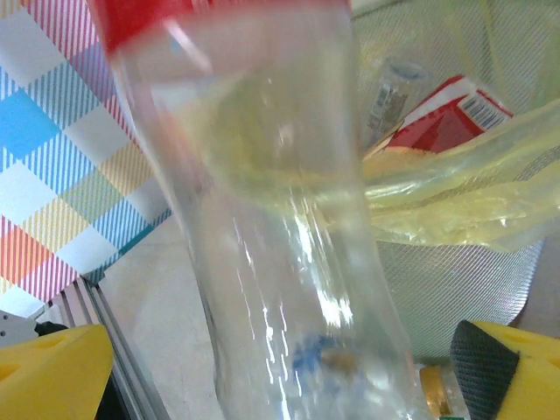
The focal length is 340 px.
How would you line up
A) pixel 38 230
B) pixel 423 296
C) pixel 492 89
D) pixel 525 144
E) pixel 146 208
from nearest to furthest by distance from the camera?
1. pixel 525 144
2. pixel 423 296
3. pixel 492 89
4. pixel 38 230
5. pixel 146 208

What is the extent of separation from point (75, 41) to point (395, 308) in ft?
2.154

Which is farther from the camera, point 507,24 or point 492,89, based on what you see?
point 492,89

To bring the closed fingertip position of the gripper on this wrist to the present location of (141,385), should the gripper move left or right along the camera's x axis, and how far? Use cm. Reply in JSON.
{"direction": "left", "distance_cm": 18.8}

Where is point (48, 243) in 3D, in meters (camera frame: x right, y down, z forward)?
(-0.447, 0.064, 0.669)

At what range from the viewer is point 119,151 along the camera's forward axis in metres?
0.694

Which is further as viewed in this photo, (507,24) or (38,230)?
(38,230)

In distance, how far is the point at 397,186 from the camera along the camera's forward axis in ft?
0.494

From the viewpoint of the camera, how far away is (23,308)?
683 mm

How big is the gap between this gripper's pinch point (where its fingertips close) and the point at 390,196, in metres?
0.088

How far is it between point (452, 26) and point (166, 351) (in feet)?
1.707

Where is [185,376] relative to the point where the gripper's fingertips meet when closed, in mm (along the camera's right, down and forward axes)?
(-122, 185, 361)

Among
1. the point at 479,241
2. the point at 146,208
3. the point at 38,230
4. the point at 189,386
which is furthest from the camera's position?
the point at 146,208

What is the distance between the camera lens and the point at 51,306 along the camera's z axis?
69.3cm

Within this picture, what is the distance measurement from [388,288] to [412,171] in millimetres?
124

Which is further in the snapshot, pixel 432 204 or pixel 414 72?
pixel 414 72

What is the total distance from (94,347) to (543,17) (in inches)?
12.67

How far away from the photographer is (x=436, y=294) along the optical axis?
0.243 meters

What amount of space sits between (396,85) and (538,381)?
0.940 feet

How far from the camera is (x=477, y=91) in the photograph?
0.803ft

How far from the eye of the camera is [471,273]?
0.226 metres

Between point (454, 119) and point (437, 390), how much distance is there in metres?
0.228

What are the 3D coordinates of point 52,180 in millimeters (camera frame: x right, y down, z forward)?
(-417, -57, 637)

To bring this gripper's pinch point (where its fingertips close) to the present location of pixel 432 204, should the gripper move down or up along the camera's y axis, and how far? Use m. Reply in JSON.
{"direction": "up", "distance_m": 0.038}

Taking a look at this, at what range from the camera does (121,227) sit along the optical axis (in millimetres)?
751

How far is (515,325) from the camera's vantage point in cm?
33.8

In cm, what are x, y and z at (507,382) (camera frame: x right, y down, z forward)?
(4.9, 3.7, 7.3)
